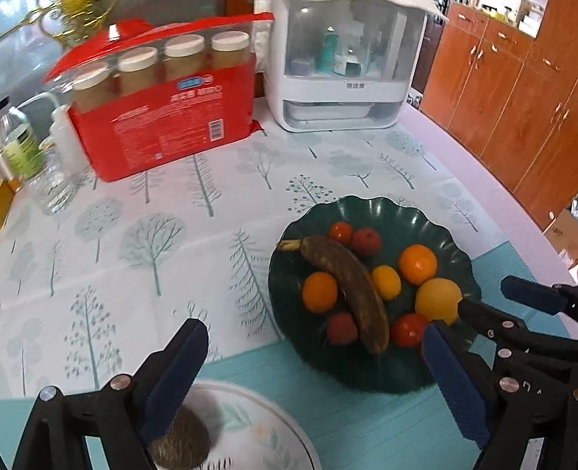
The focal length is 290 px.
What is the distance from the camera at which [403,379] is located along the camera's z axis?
0.748 ft

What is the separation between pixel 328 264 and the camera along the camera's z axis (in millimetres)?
287

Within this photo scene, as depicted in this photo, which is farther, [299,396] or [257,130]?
[257,130]

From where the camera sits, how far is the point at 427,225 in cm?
34.1

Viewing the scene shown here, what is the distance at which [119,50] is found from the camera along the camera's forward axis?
27.0cm

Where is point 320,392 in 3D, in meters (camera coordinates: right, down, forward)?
(0.027, 0.146, 0.240)

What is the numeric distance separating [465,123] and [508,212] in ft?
5.473

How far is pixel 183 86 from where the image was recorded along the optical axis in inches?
13.44

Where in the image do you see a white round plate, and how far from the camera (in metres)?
(267,467), 0.194 metres

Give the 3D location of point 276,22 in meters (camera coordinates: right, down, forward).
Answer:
(-0.026, -0.312, 0.344)

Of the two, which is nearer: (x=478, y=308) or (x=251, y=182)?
(x=478, y=308)

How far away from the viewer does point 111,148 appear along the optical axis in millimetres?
356

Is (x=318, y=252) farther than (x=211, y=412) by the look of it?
Yes

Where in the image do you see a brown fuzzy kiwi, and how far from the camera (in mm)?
(182,444), 163 mm

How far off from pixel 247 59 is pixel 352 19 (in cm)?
17.5

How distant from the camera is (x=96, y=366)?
0.237 metres

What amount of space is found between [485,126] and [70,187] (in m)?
2.086

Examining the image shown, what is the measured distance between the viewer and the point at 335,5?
327mm

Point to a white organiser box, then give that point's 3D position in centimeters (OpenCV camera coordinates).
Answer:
(342, 52), at (8.0, -29.4, 39.5)

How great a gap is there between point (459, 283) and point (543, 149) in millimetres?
1596
